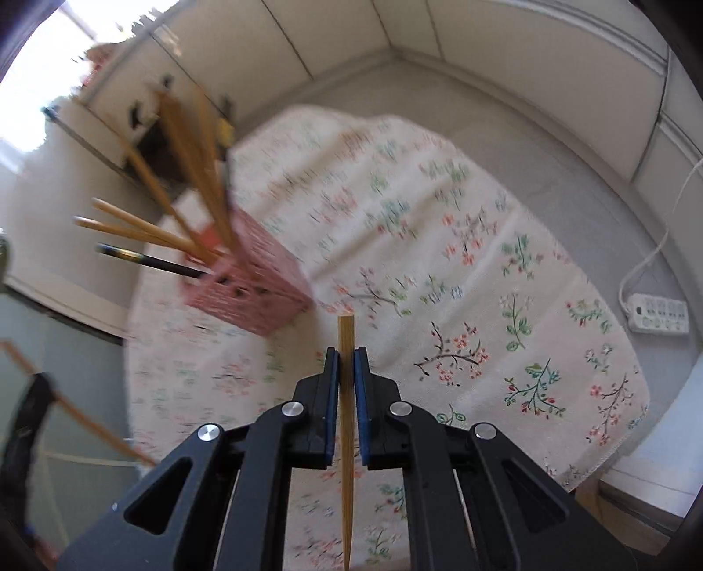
Query: Is it the case that the spot at [448, 197] is closer to the camera than the spot at [438, 341]? Write 1 for yes and 0 for no.
Result: 0
Query: What is the distance between the camera and the spot at [144, 425]? Answer in cm.
Result: 28.7
Query: I need to know which is nearer the camera, the spot at [271, 349] or the spot at [217, 180].
Result: spot at [217, 180]
